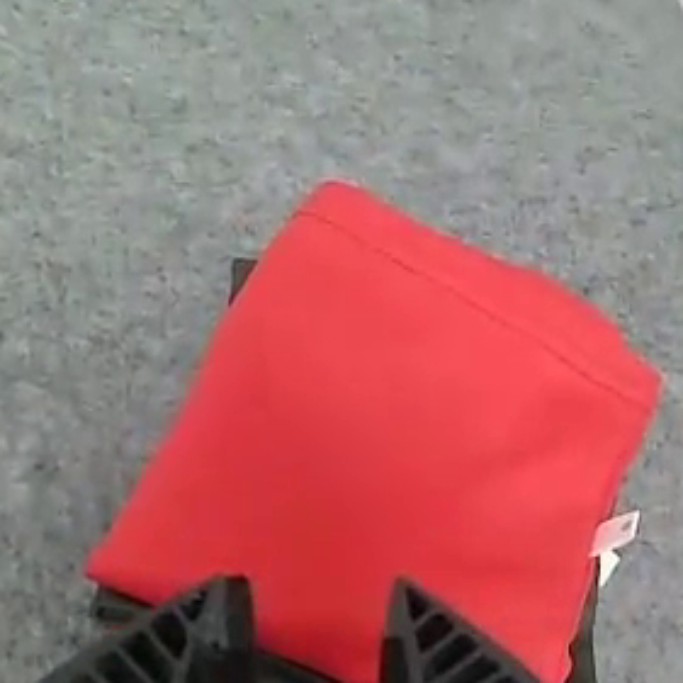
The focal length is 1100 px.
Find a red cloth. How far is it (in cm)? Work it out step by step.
Location: (407, 407)
Opposite edges: (196, 371), (589, 554)
Size in the image = sqrt((589 - 196)**2 + (554 - 371)**2) = 434 px
True size ~ 13.6 cm
Depth = focal length * true size / size in the image = 1100 * 13.6 / 434 = 34.5 cm
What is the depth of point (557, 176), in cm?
50.2
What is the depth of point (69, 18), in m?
0.454
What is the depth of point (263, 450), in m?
0.334
